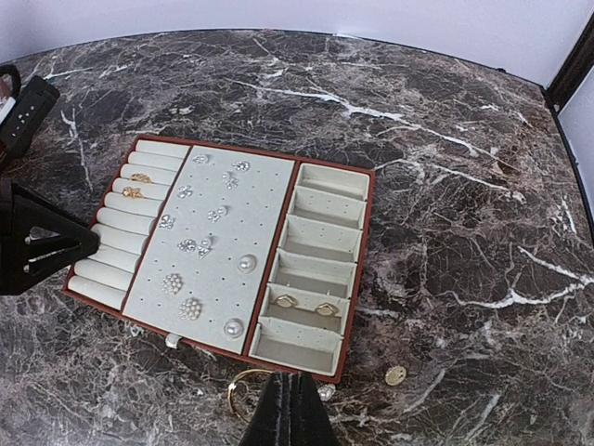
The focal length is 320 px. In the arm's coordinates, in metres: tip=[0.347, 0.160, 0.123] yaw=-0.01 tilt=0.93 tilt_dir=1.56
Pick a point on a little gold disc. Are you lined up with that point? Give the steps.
Little gold disc: at (396, 373)
Spot straight below the gripper: (291, 381)
Offset right in the image ~ 0.071 m
Offset up in the image ~ 0.002 m
Image right, in the arm's axes = (cos(yaw), sin(yaw)) = (cos(-0.01), sin(-0.01)) = (1.000, -0.010)
Image up, in the arm's axes = (-sin(yaw), cos(yaw)) = (0.010, 1.000)
Move = offset right * image right + offset up * image up = 0.071 * (1.000, -0.010) + 0.002 * (0.010, 1.000) = (0.071, 0.001) m
New position = tip + move = (0.347, 0.160) + (0.071, 0.001) = (0.418, 0.161) m
Distance to move = sqrt(0.071**2 + 0.001**2) = 0.071 m
Lined up (within 0.02 m)? 0.071 >= 0.02, so no
